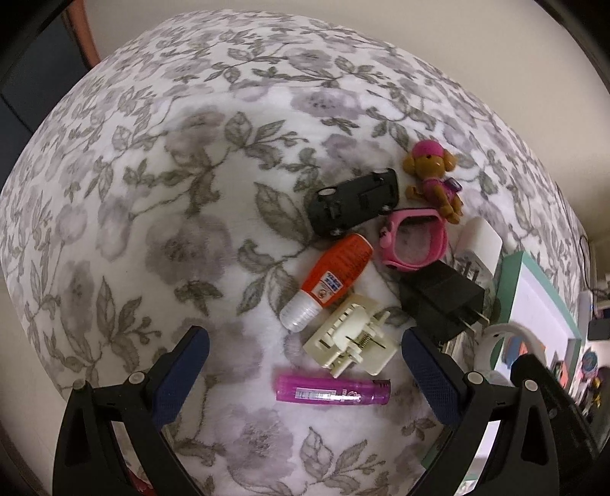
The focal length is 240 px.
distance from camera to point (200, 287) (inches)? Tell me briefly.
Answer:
Point (200, 287) has a depth from the camera of 6.1 in.
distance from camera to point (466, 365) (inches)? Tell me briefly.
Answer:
Point (466, 365) has a depth from the camera of 6.4 in.
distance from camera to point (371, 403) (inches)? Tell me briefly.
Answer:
Point (371, 403) has a depth from the camera of 5.6 in.
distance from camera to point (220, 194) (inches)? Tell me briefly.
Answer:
Point (220, 194) has a depth from the camera of 6.7 in.
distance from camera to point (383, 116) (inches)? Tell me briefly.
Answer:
Point (383, 116) has a depth from the camera of 8.2 in.
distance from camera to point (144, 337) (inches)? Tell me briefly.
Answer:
Point (144, 337) has a depth from the camera of 5.5 in.
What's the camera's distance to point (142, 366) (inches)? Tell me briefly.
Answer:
Seen from the camera, point (142, 366) lies at a depth of 5.3 in.
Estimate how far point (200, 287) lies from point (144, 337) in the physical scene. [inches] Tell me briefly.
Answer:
The actual distance between point (144, 337) and point (200, 287) is close to 2.5 in.
